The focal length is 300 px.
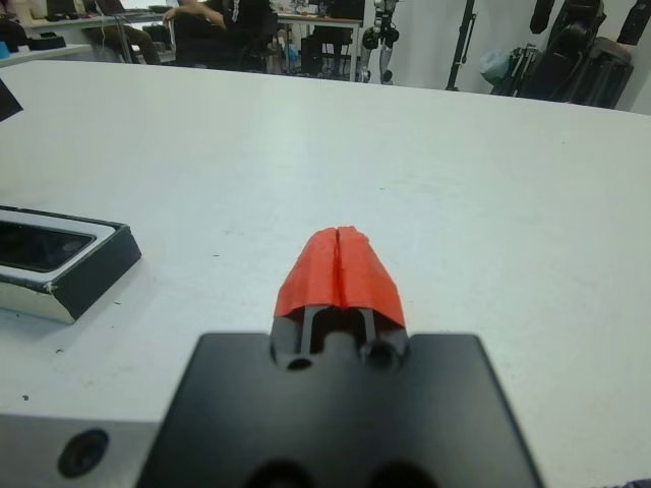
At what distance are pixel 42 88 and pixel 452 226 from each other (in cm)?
62.7

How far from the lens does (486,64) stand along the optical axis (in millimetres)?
2670

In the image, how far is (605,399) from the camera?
11.5 centimetres

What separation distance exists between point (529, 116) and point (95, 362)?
60.3cm

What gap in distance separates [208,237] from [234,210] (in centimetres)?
3.2

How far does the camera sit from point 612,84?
2568 millimetres

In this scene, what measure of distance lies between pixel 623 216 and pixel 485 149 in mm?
146

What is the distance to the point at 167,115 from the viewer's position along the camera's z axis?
36.6 cm

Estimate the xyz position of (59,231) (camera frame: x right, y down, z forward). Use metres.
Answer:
(-0.134, -0.016, 0.145)

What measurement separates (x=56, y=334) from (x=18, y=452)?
0.160 feet

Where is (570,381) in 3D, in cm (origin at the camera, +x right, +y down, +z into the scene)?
(9.4, 4.7, 12.0)

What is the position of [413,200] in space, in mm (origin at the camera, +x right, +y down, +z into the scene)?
(59, -48, 231)

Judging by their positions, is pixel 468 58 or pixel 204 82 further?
pixel 468 58

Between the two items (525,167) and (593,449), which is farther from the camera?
(525,167)

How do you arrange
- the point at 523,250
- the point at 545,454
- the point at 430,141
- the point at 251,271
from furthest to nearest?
the point at 430,141 → the point at 523,250 → the point at 251,271 → the point at 545,454

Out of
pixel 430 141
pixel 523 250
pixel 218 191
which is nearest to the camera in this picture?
pixel 523 250

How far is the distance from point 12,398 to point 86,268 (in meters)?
0.054

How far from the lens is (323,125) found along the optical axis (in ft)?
1.216

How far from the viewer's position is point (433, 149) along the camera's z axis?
0.325 m

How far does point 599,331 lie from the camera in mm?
141

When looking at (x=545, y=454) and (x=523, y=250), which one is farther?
(x=523, y=250)

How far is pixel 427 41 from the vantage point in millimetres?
2704

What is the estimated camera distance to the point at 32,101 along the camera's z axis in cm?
39.1
